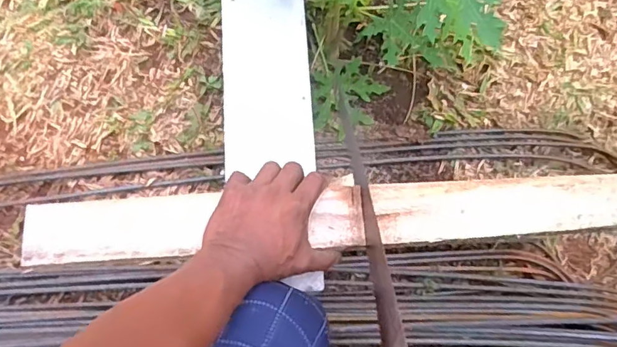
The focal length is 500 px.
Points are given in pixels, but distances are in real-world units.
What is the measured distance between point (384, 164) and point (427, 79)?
0.156 metres

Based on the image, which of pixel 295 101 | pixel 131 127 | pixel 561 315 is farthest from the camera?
pixel 131 127

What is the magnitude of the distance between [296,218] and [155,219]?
0.142 meters

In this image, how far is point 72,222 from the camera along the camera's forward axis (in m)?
0.491

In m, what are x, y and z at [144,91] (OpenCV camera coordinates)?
(-0.265, -0.132, 0.823)

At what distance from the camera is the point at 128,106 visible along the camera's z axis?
81.6 centimetres

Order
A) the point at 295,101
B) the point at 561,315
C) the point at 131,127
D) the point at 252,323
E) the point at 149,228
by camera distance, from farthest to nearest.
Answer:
the point at 131,127
the point at 561,315
the point at 295,101
the point at 149,228
the point at 252,323

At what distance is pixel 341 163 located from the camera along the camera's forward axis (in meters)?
0.800

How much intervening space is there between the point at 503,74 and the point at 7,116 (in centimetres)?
83.3

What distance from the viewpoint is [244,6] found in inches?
24.41

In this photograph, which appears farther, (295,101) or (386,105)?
(386,105)

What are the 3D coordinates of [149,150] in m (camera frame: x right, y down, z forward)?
(-0.247, -0.036, 0.794)

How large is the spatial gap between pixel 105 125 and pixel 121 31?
0.174m

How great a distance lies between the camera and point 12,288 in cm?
75.7

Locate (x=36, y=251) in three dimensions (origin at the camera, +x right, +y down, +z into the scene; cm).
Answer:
(-25.4, 7.3, 48.4)

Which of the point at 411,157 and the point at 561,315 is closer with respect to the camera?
the point at 561,315

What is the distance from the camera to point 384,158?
0.802 meters

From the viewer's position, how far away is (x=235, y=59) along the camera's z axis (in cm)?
59.9

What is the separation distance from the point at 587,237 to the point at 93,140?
804 mm

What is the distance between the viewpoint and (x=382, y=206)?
0.517 meters

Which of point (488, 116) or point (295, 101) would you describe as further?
point (488, 116)

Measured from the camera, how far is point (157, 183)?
30.76 inches

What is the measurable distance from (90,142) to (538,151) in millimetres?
728
